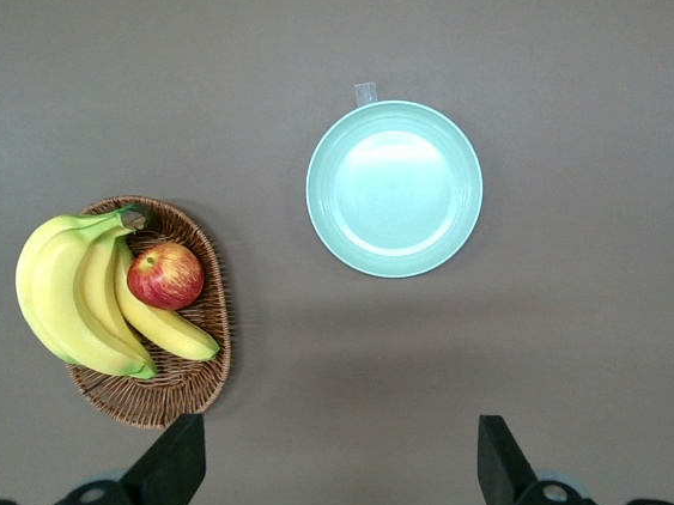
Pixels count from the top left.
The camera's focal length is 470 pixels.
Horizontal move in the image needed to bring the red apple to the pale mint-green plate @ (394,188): right.
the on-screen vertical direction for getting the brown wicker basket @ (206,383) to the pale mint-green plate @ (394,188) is up
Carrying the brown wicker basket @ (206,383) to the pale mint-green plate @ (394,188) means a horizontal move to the right in the frame.
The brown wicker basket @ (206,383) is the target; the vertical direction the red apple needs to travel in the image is down.
